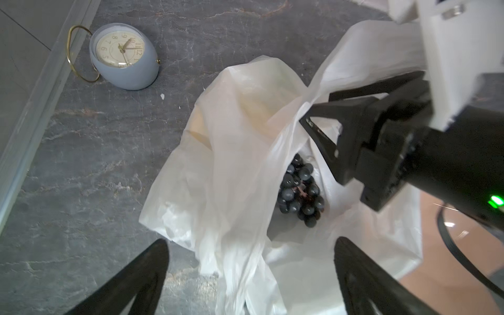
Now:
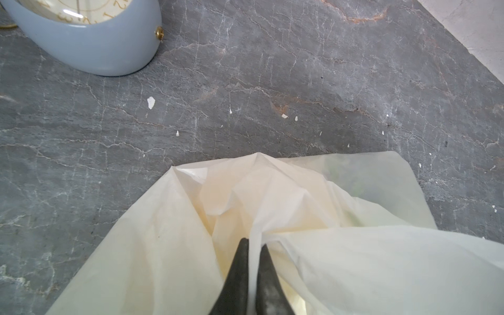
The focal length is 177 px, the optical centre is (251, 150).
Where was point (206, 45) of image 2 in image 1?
[182, 59]
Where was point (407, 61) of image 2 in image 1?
[310, 26]
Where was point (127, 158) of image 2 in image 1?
[158, 125]
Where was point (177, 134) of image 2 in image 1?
[179, 107]
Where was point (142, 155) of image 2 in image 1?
[165, 122]
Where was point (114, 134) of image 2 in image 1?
[149, 116]
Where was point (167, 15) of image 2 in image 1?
[159, 51]
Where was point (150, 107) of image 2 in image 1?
[163, 98]
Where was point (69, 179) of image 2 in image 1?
[136, 141]
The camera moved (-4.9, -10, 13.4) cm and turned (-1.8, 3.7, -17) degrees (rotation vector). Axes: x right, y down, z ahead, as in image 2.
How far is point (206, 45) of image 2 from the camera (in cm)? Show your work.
Same point in image 1: (182, 59)
Lens distortion: small, but non-square pixels can throw off triangulation
Depth by eye ~ 17.5 cm
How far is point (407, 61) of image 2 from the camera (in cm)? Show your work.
Same point in image 1: (310, 26)
Lens distortion: small, but non-square pixels can throw off triangulation
Depth by eye ~ 25.0 cm
